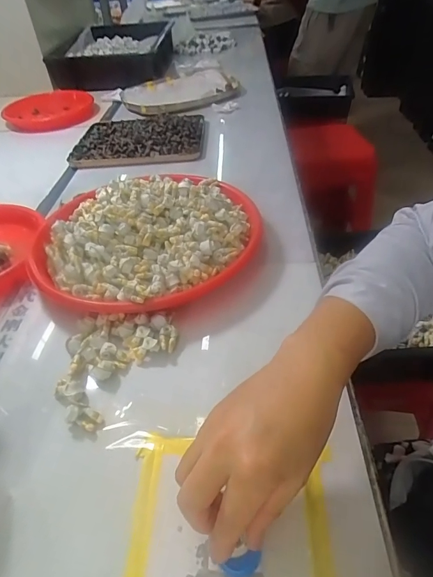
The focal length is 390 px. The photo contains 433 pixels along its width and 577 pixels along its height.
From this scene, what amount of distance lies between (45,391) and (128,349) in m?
0.086

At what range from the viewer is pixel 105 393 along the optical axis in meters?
0.355

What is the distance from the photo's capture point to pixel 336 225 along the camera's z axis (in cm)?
161.5

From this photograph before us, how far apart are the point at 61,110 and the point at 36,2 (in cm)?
65.5

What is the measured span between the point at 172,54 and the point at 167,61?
3.6 centimetres

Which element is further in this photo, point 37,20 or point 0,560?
point 37,20

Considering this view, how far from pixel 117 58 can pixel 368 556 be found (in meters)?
1.235

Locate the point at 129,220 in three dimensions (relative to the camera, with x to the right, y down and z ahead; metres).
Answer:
(-0.109, -0.084, 0.481)

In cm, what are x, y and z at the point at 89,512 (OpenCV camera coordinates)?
(-9.3, 16.3, 28.0)

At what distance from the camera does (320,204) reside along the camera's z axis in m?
1.540

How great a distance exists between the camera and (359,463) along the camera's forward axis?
11.25 inches

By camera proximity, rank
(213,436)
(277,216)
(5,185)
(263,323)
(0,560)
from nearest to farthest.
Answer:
(213,436), (0,560), (263,323), (277,216), (5,185)

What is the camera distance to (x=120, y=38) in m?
1.361

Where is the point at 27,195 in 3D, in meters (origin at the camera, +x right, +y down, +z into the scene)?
(-0.709, -0.346, 1.439)

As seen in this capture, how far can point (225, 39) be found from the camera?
1.424 meters

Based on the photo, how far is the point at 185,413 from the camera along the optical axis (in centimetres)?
33.9

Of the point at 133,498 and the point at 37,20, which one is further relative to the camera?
the point at 37,20

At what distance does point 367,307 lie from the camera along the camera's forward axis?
0.945ft

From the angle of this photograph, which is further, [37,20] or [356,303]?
[37,20]

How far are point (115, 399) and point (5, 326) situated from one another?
0.179 m

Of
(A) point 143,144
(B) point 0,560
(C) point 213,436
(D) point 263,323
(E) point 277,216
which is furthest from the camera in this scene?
(A) point 143,144

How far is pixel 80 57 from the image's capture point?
1097 mm

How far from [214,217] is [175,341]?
174 millimetres
